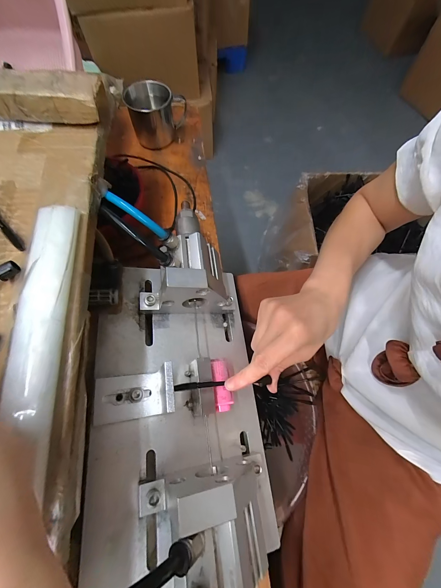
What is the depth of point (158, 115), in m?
0.363
